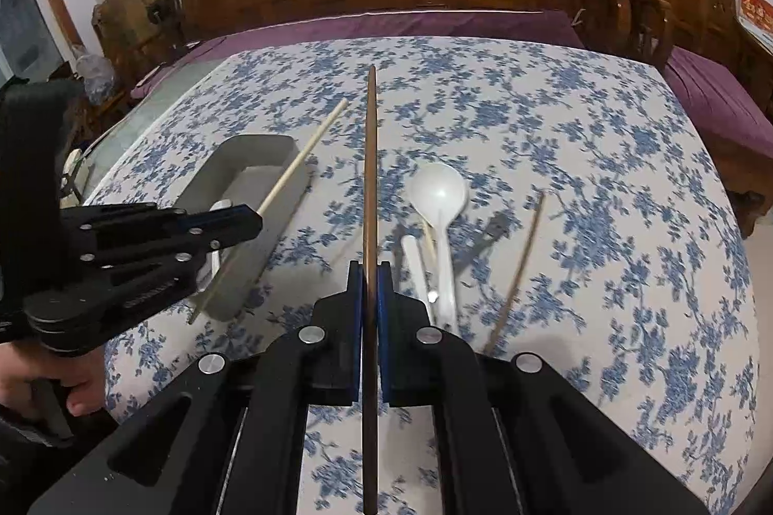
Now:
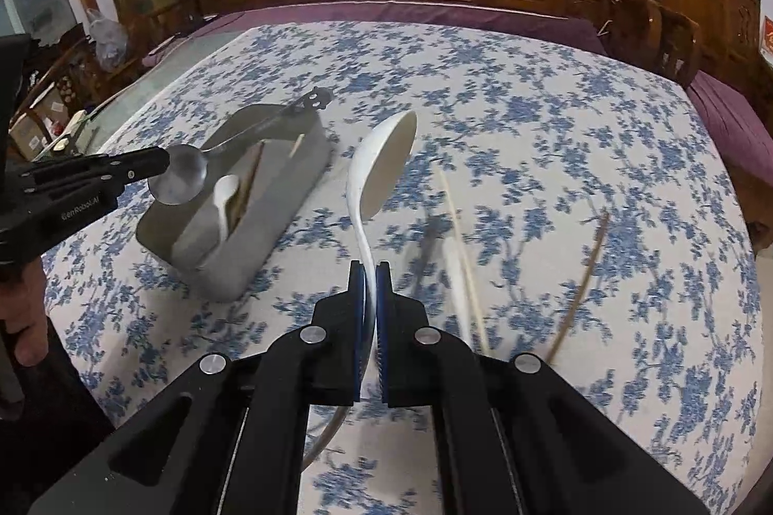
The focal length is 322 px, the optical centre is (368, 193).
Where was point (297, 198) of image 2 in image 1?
[282, 220]
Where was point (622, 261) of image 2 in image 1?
[594, 251]
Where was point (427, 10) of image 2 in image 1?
[402, 19]
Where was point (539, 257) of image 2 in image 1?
[508, 255]
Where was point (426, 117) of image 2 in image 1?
[398, 131]
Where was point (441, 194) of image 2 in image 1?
[412, 205]
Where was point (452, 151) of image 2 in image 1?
[422, 162]
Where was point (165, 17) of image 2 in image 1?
[149, 48]
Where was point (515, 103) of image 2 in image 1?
[483, 107]
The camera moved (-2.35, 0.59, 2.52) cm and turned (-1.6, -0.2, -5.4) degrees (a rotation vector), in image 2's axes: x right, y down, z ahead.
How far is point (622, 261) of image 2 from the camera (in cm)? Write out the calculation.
Match in image 1: (594, 251)
Lens distortion: too large to triangulate
Estimated depth ~ 21.5 cm
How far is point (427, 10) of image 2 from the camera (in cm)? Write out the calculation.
Match in image 1: (402, 19)
Lens distortion: too large to triangulate
Estimated depth ~ 99.0 cm
